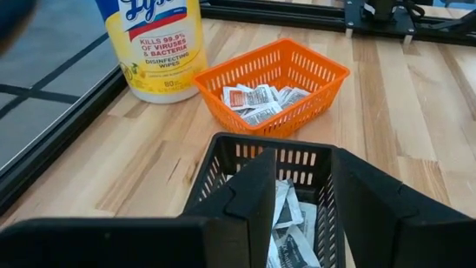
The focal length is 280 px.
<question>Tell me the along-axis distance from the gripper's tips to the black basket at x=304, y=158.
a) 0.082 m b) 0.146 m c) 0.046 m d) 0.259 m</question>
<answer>b) 0.146 m</answer>
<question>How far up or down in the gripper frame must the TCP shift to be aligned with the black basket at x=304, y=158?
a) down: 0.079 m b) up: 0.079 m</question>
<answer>a) down: 0.079 m</answer>
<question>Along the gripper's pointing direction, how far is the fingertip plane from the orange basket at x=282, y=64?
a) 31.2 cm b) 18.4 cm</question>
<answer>a) 31.2 cm</answer>
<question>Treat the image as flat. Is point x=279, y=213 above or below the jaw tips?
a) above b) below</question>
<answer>b) below</answer>
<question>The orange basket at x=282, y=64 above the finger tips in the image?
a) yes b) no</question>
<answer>a) yes</answer>
